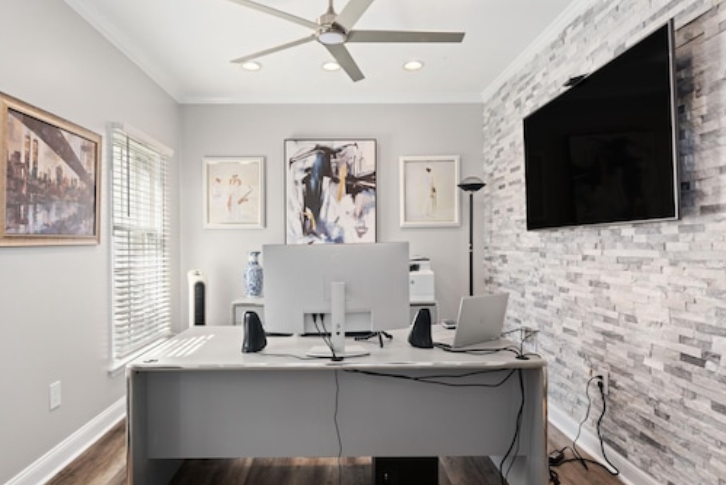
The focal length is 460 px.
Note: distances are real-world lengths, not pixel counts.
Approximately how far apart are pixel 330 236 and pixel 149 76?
1986 millimetres

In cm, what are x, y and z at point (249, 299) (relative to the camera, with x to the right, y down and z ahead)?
(-102, 51, 403)

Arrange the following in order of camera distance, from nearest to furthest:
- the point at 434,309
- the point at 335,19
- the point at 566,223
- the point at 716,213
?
the point at 716,213
the point at 335,19
the point at 566,223
the point at 434,309

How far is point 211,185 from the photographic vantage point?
4241mm

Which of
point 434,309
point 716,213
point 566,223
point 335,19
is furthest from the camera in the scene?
point 434,309

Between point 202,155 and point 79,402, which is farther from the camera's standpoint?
point 202,155

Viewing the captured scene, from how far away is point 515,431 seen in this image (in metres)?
2.07

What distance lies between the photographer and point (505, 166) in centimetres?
386

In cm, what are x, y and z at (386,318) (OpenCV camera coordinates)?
(10, 34, 202)

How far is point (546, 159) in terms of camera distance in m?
2.91

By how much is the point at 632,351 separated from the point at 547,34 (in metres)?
2.08

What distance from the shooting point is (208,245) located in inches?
167

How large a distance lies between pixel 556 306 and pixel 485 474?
3.89ft

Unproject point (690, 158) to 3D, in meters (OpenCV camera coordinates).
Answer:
(1.32, -0.34, 1.92)

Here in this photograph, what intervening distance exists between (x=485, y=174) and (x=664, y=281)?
7.86ft

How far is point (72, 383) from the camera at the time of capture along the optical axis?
2.47 m

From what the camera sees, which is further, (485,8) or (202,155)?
(202,155)

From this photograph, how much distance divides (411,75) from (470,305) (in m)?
2.40

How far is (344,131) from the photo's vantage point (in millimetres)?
4306

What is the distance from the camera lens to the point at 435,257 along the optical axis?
435cm

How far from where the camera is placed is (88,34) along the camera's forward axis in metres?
2.66

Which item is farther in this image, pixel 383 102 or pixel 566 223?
pixel 383 102

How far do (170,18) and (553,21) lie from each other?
2.39 meters
